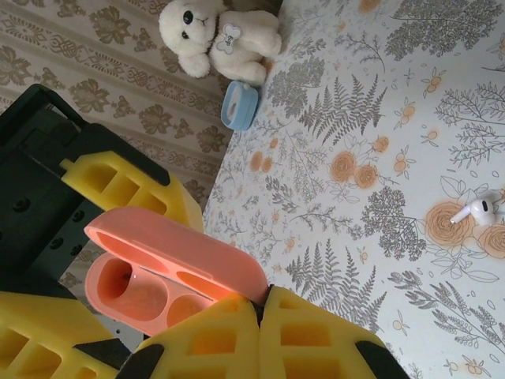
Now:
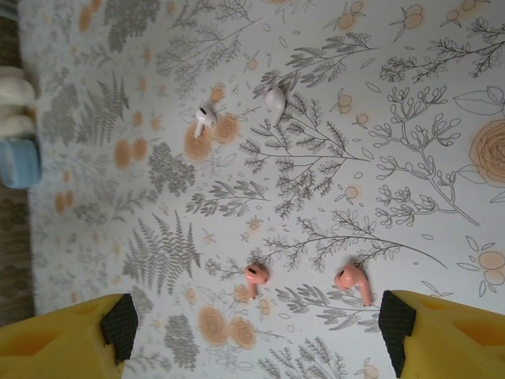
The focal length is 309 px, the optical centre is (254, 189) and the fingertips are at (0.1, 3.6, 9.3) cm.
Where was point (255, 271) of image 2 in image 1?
out of view
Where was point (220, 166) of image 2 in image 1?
[464, 272]
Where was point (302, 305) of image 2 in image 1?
out of view
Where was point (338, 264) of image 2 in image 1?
out of view
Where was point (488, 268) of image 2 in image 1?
out of view
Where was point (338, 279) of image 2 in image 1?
out of view
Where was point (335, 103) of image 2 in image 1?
out of view
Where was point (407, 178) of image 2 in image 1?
out of view
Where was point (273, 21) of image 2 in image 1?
out of view
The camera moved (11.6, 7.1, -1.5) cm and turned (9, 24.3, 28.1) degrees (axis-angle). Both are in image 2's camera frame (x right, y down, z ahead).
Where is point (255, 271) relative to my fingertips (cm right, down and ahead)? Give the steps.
Same point in image 1: out of view, so can't triangulate
Estimated depth ≈ 27.4 cm
Right of the camera = (x - centre x) · depth / focal length = (255 - 254) · 27.4 / 309 = 0.1 cm
Down from the camera = (y - centre y) · depth / focal length = (271 - 189) · 27.4 / 309 = 7.3 cm
From the fingertips = (right, down, depth) - fingertips = (0.1, 7.3, 27.4) - (0.1, 3.6, 9.3) = (0.0, 3.7, 18.1) cm
Between the fingers? no
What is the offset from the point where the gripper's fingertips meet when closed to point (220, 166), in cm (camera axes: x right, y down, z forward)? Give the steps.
Same point in image 1: (464, 272)
Lens distortion: small
With the camera's turn undone = (464, 272) rotated by (-9, -24.3, -28.1) degrees = (337, 239)
Shift in x = 337 - 220 = 117 px
Pixels from centre = 337 - 254 = 83 px
Depth = (focal length · move right - pixels from centre · move ahead) / shift = (309 · 11.6 - 83 · (-1.5)) / 117 = (3584.4 - (-124.5)) / 117 = 3708.9 / 117 = 31.7 cm
Right of the camera = (x - centre x) · depth / focal length = (220 - 254) · 31.7 / 309 = -3.5 cm
Down from the camera = (y - centre y) · depth / focal length = (166 - 189) · 31.7 / 309 = -2.4 cm
From the fingertips = (right, down, depth) - fingertips = (-3.5, -2.4, 31.7) - (0.1, 3.6, 9.3) = (-3.6, -6.0, 22.4) cm
Between the fingers? no
